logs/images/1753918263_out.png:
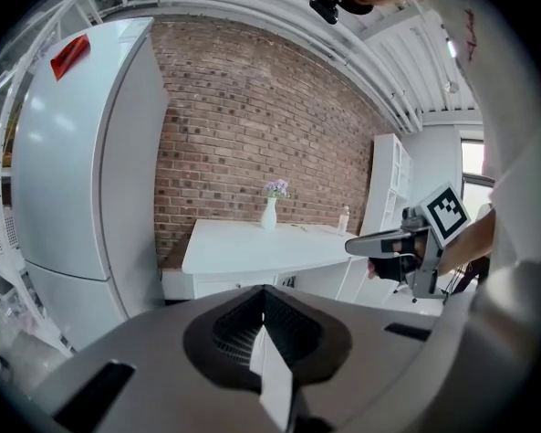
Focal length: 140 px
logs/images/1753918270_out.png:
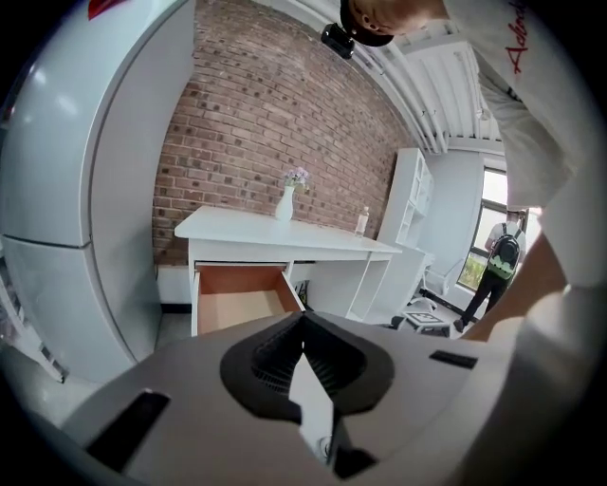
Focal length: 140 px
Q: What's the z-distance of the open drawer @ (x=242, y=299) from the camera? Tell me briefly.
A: Close to 0.454 m.
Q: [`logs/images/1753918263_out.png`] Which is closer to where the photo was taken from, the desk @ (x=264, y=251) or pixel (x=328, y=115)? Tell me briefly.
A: The desk @ (x=264, y=251) is the nearer one.
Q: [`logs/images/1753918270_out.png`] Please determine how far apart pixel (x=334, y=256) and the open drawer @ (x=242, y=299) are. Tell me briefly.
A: 0.403 m or so.
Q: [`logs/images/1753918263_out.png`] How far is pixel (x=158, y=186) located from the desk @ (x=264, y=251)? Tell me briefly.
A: The distance is about 0.760 m.
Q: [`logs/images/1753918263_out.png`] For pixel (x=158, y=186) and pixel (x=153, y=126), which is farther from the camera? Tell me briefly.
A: Probably pixel (x=158, y=186).
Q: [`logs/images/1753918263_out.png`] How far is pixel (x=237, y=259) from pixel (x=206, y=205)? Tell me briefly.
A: Just about 0.557 m.
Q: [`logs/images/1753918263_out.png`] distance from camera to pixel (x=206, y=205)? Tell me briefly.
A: About 0.859 m from the camera.
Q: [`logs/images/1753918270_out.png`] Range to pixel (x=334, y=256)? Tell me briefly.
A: Around 0.615 m.
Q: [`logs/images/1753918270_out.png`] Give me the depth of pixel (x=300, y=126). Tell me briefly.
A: That's 0.848 m.
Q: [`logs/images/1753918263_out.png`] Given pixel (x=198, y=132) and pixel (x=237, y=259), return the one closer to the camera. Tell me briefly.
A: Pixel (x=237, y=259) is closest.
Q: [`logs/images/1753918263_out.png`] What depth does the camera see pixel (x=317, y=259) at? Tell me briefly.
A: Estimated at 0.547 m.
